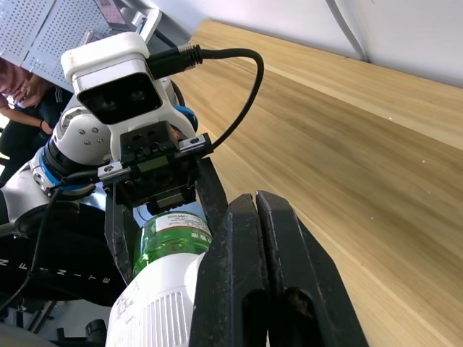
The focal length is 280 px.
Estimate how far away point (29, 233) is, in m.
0.30
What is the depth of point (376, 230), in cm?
26.1
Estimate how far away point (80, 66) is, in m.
0.15
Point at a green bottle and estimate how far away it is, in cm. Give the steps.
Position in the image: (171, 233)
Endpoints: (135, 249), (206, 225)
Size in the image = sqrt((206 - 135)^2 + (249 - 225)^2) = 75 px
Actual size: about 3.8 cm
Depth = focal length * actual size / size in the image = 280 * 3.8 / 75 = 14.2 cm
